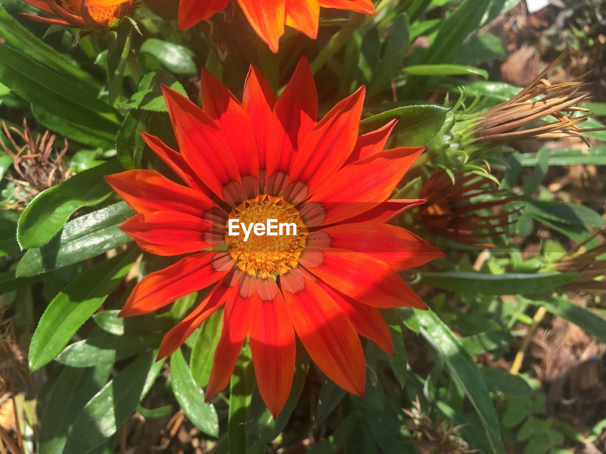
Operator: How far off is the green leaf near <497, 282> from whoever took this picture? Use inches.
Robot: 6.8 inches
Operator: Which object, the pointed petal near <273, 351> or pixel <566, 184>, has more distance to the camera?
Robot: Pixel <566, 184>
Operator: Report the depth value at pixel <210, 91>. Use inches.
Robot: 5.1 inches
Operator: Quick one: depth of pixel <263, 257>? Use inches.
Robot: 6.1 inches
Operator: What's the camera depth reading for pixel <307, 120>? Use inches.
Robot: 5.3 inches
